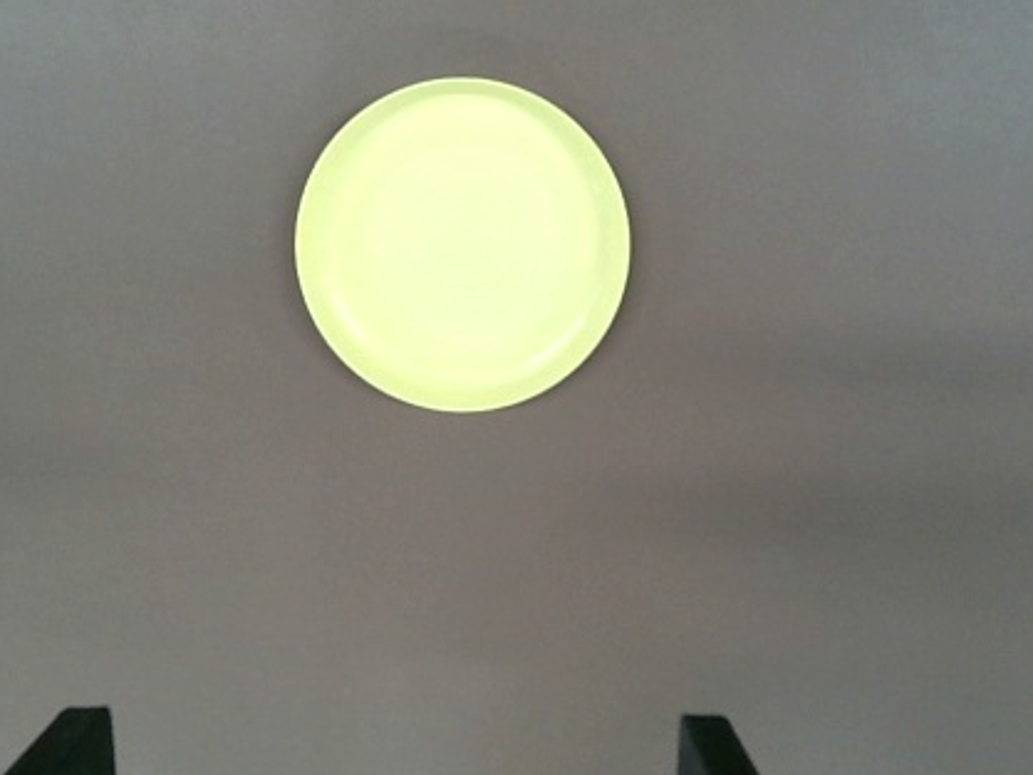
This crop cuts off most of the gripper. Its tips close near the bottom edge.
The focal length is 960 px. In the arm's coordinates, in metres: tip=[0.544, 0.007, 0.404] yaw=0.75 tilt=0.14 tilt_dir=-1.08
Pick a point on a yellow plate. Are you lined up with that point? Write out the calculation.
Yellow plate: at (459, 211)
Where the gripper would land: (469, 319)
Error right in the picture ≈ -0.005 m
Error up in the picture ≈ 0.061 m
Picture right, in the arm's axes = (cos(yaw), sin(yaw)) = (cos(0.75), sin(0.75)) = (0.732, 0.682)
Picture up, in the arm's axes = (-sin(yaw), cos(yaw)) = (-0.682, 0.732)
Move = error right × picture right + error up × picture up = -0.005 × (0.732, 0.682) + 0.061 × (-0.682, 0.732) = (-0.045, 0.041) m
Goal = tip + move = (0.544, 0.007) + (-0.045, 0.041) = (0.499, 0.048) m
Distance to move = √((-0.045)² + 0.041²) = 0.061 m
Lined up (within 0.02 m)? 0.061 ≥ 0.02, so no
